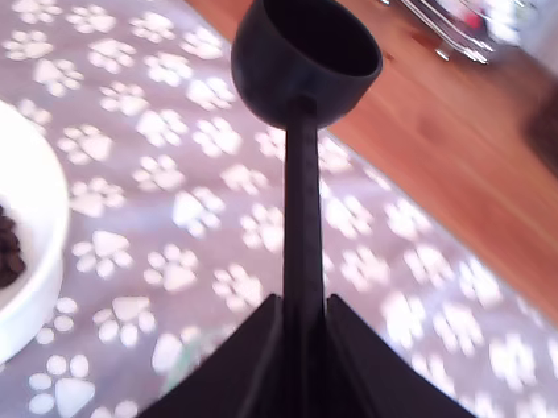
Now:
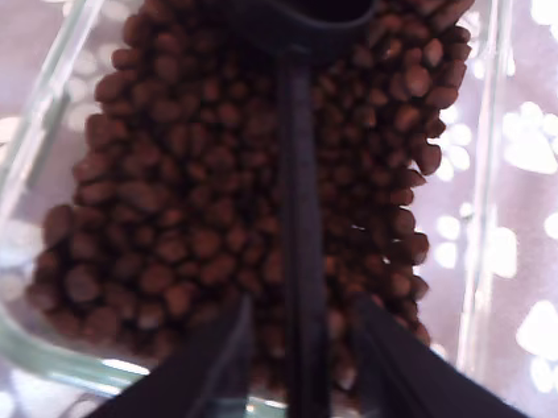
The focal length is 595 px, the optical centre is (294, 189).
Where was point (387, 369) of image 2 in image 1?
on the gripper
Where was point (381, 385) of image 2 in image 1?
on the gripper
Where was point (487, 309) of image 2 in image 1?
out of view
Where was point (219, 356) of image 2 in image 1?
on the gripper
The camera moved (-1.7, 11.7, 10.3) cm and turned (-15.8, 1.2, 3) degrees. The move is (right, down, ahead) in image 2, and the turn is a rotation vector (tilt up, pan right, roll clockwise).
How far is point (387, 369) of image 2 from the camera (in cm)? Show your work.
Same point in image 1: it moves with the camera, so can't triangulate
Estimated depth ≈ 9.9 cm
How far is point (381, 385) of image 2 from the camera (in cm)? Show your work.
Same point in image 1: it moves with the camera, so can't triangulate
Estimated depth ≈ 10.3 cm
